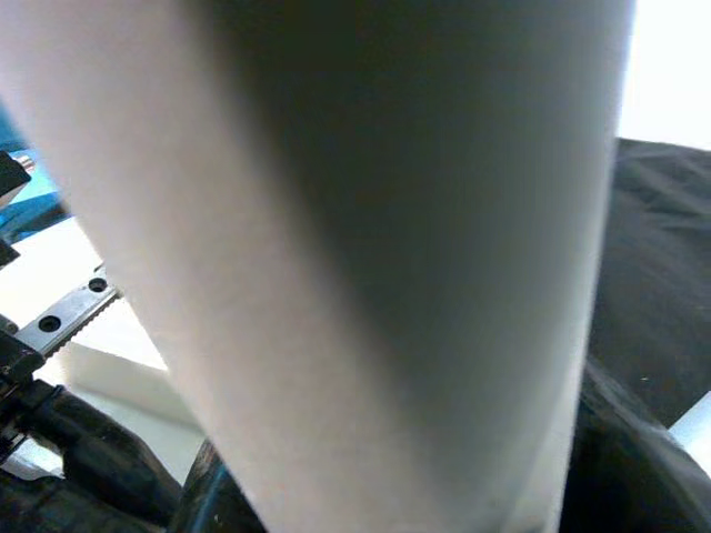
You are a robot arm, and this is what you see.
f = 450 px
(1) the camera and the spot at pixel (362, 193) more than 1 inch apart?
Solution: yes
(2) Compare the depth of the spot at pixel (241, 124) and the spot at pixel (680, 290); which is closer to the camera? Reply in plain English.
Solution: It looks like the spot at pixel (241, 124) is nearer.
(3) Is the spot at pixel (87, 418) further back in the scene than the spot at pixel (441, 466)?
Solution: yes
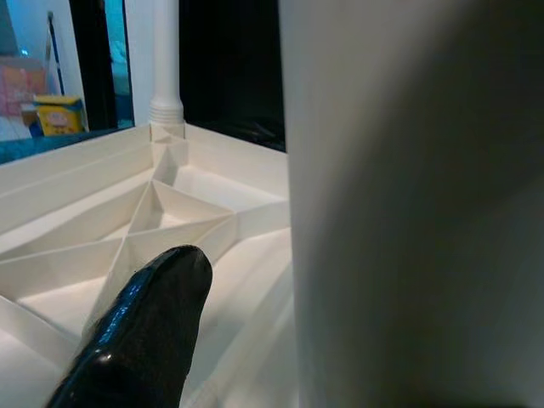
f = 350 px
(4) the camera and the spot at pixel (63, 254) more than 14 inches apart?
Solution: no
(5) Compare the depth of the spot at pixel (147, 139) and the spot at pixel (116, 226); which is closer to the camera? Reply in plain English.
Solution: It looks like the spot at pixel (116, 226) is nearer.
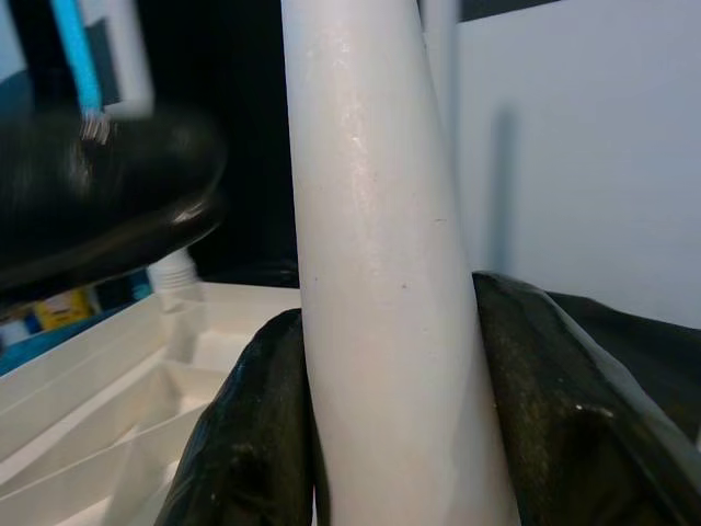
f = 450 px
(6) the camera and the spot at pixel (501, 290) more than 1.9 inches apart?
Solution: yes
